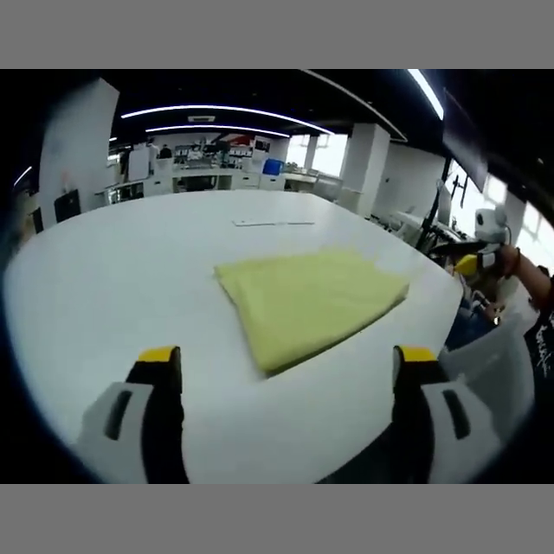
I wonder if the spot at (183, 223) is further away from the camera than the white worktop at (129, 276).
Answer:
yes
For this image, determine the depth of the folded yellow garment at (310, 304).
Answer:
roughly 0.294 meters
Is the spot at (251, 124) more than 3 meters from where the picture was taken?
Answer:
yes
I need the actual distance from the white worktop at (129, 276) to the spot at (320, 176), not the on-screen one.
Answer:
roughly 3.000 meters
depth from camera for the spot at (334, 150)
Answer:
roughly 4.879 meters
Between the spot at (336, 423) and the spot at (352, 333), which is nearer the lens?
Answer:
the spot at (336, 423)
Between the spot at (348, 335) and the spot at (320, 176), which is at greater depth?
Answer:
the spot at (320, 176)
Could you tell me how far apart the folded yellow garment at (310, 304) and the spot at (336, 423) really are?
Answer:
roughly 0.188 meters
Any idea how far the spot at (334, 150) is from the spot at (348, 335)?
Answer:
roughly 6.389 meters
